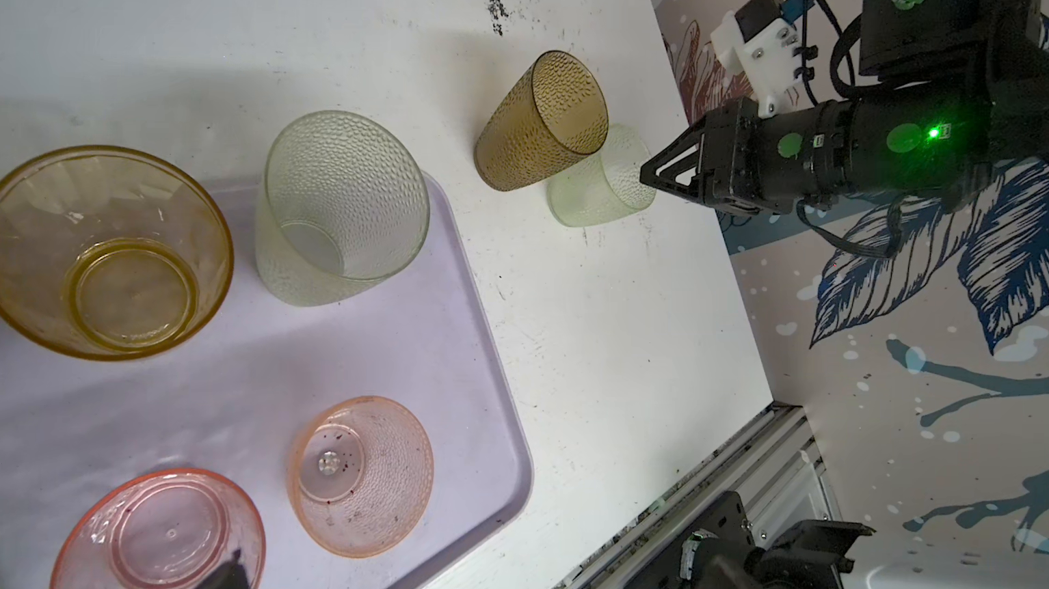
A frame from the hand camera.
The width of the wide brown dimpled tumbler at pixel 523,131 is 7.0 centimetres.
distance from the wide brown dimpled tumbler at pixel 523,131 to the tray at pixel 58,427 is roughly 32.3 centimetres
